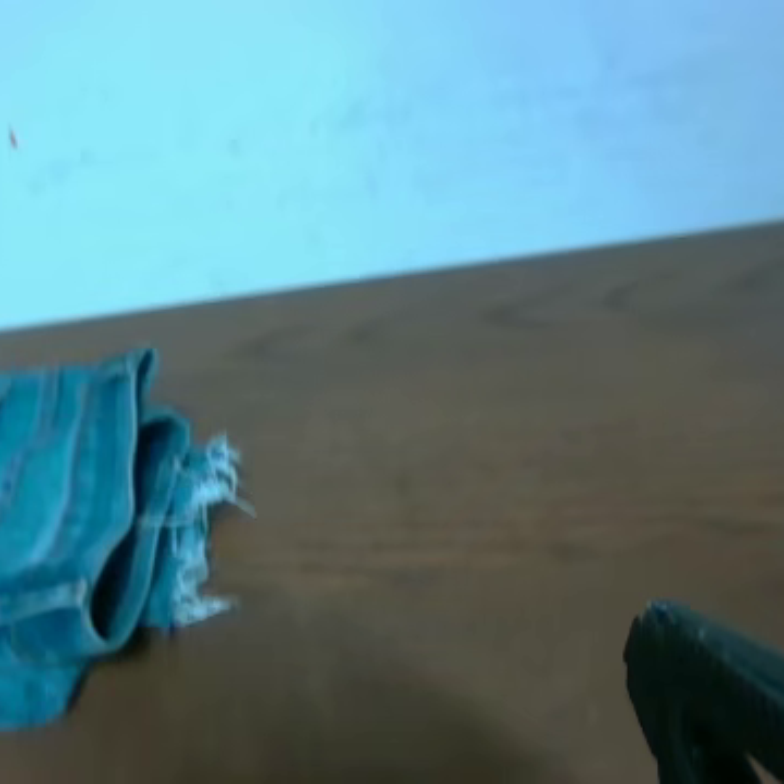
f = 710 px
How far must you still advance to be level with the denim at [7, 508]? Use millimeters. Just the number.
231

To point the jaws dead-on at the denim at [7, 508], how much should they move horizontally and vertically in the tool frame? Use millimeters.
149 left, 143 down

